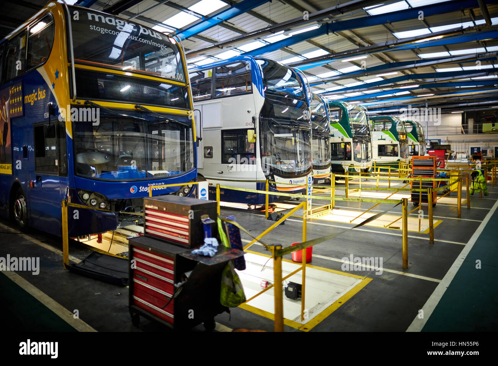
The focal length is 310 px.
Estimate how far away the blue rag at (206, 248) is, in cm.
309.6
